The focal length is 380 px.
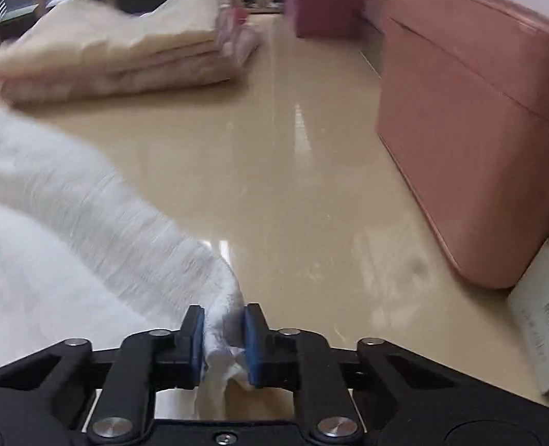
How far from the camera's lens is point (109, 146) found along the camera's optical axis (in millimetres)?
262

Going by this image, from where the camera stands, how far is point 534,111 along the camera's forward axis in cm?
11.2

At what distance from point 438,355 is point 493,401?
96 millimetres

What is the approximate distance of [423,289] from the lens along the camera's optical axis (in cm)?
17.4

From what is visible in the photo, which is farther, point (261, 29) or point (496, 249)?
point (261, 29)

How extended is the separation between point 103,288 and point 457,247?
6.52 inches

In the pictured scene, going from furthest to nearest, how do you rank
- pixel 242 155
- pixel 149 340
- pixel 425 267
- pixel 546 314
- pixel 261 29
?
pixel 261 29 → pixel 242 155 → pixel 425 267 → pixel 546 314 → pixel 149 340

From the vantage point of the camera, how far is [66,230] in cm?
17.0

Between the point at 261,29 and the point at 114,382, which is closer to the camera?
the point at 114,382

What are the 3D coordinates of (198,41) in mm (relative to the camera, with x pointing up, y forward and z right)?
(159, 306, -63)

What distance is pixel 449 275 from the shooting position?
0.179 meters

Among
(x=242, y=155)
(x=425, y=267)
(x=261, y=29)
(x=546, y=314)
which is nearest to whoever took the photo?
(x=546, y=314)

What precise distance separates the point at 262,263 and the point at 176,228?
0.154ft

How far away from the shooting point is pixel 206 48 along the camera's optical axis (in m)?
0.312

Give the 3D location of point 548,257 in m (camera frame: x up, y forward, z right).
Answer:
(-0.015, 0.136, 0.121)

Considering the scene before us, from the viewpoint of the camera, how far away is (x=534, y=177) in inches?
4.99

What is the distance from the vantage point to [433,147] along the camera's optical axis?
190 millimetres

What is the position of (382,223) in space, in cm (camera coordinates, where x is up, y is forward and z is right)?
(0.0, 20.6, 6.0)

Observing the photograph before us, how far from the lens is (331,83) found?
1.108 feet

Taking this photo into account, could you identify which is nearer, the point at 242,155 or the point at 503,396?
the point at 503,396

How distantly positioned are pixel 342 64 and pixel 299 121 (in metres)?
0.136

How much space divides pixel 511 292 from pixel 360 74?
26.7 cm

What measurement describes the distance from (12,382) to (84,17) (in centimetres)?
46.5
